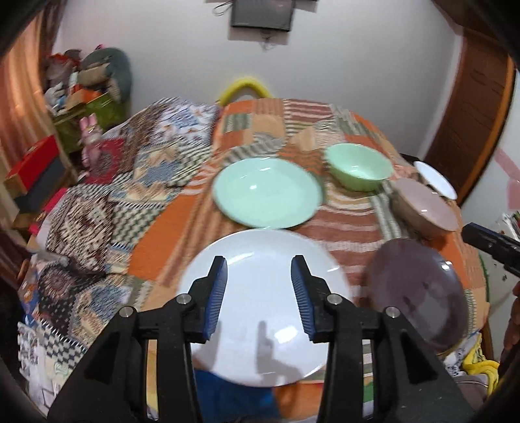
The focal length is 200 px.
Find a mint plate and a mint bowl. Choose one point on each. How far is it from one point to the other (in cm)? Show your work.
Mint plate: pixel (266, 192), depth ≈ 35.6 cm
Mint bowl: pixel (357, 169), depth ≈ 40.8 cm
Difference in the image plane ≈ 21.7 cm
Depth difference = 40.8 - 35.6 = 5.2 cm
Distance = sqrt(difference in the image plane^2 + depth difference^2) = sqrt(21.7^2 + 5.2^2) = 22.3 cm
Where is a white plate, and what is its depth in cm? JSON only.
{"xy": [260, 309], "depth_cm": 20.7}
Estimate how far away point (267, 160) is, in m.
0.405
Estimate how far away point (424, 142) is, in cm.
170.4
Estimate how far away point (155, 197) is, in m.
0.448
